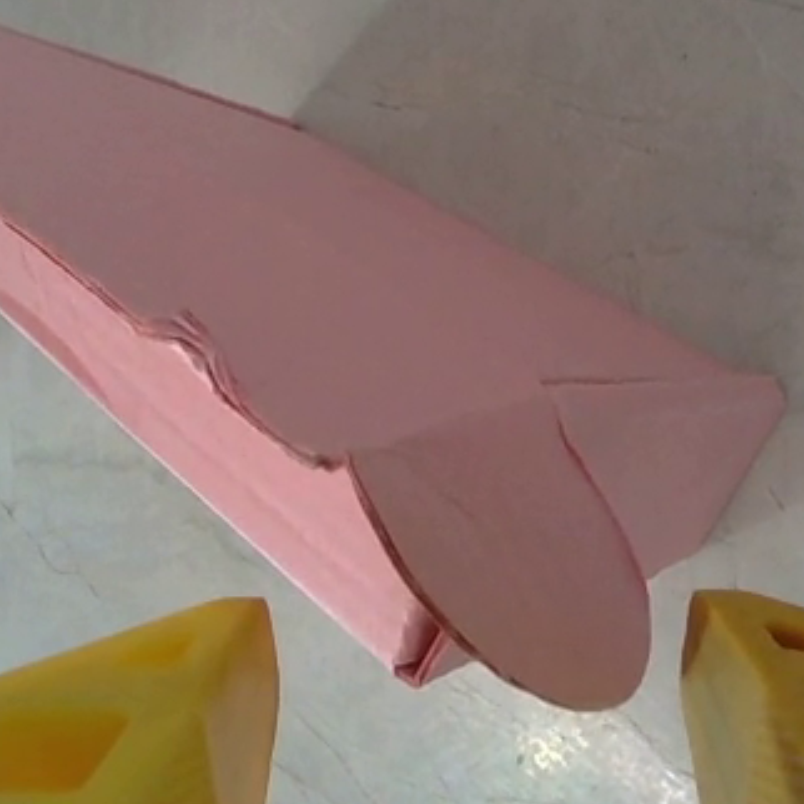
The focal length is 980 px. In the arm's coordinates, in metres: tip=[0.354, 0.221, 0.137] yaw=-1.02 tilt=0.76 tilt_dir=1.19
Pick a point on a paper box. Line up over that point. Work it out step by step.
Paper box: at (463, 450)
Spot straight below the gripper: (476, 650)
Gap right in the image ≈ -0.003 m
Gap up in the image ≈ 0.018 m
Image right, in the arm's axes = (cos(yaw), sin(yaw)) = (cos(-1.02), sin(-1.02)) = (0.523, -0.852)
Image up, in the arm's axes = (-sin(yaw), cos(yaw)) = (0.852, 0.523)
Move = gap right × image right + gap up × image up = -0.003 × (0.523, -0.852) + 0.018 × (0.852, 0.523) = (0.014, 0.012) m
New position = tip + move = (0.354, 0.221) + (0.014, 0.012) = (0.368, 0.233) m
Distance to move = √(0.014² + 0.012²) = 0.018 m
Lined up before the move (within 0.02 m)? 0.018 < 0.02, so yes
